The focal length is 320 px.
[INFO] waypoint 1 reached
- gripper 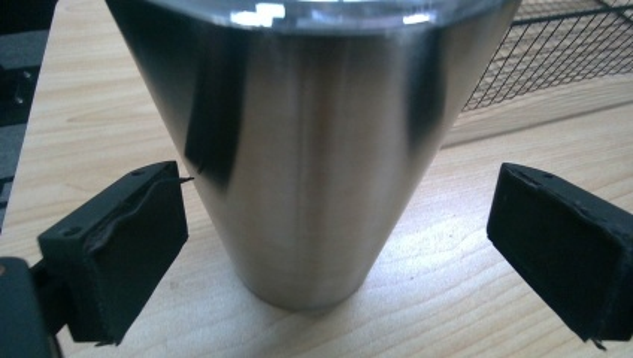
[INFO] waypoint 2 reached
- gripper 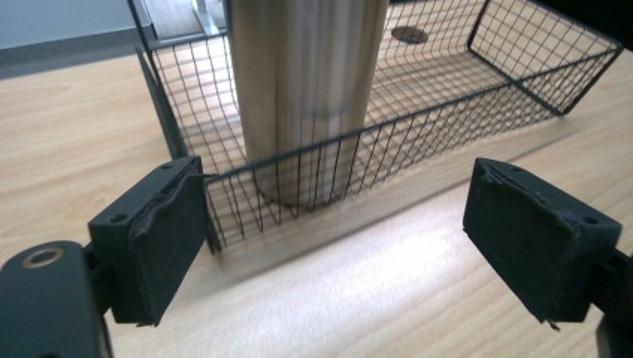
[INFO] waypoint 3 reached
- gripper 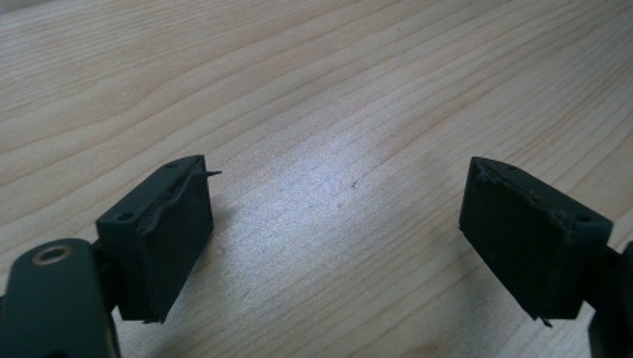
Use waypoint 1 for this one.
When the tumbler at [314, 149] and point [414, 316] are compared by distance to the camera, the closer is the tumbler at [314, 149].
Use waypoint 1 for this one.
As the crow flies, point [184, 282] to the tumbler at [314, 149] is 0.15 meters.
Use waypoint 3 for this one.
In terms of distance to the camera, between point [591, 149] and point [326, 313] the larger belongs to point [591, 149].
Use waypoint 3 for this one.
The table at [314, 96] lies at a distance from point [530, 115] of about 0.09 meters.
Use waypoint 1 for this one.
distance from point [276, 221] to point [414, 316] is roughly 0.12 meters
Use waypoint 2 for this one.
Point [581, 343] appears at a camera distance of 0.20 meters.
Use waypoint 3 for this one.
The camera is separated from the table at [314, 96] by 0.13 meters.
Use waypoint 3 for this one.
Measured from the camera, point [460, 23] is 0.16 meters away.
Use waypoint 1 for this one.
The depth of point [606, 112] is 0.28 meters.
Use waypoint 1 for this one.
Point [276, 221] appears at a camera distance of 0.09 meters.
